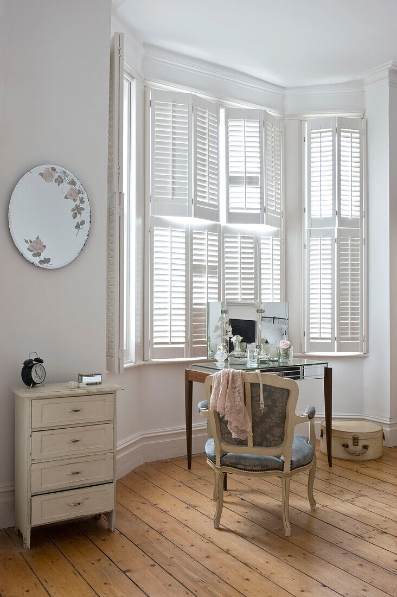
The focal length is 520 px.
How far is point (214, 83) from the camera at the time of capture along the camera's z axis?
4.64m

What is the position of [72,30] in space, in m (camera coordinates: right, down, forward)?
(-0.77, -1.64, 3.15)

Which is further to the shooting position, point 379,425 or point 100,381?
point 379,425

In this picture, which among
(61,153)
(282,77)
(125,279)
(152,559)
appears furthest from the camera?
(282,77)

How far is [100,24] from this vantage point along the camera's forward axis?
10.7 ft

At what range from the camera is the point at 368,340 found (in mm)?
4887

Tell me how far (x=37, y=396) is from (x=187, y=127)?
2718mm

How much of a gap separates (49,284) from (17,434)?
0.87 meters

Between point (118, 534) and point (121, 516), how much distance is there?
0.24 meters

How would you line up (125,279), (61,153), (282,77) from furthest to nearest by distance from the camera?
(282,77) → (125,279) → (61,153)

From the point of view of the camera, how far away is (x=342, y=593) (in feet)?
7.36

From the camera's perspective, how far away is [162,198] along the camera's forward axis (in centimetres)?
426

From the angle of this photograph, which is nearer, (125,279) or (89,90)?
(89,90)

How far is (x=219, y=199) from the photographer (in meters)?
4.68

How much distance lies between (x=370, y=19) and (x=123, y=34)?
1889 mm

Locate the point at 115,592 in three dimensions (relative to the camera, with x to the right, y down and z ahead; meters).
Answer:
(-0.36, 1.28, 2.24)

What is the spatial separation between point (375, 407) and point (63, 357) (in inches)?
121

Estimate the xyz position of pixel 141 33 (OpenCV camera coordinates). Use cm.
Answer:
(-45, -206, 402)

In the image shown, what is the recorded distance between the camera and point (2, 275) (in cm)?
292

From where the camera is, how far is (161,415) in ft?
14.0

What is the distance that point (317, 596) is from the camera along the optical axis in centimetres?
221

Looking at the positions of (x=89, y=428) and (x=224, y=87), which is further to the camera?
(x=224, y=87)

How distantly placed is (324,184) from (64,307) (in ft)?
9.66
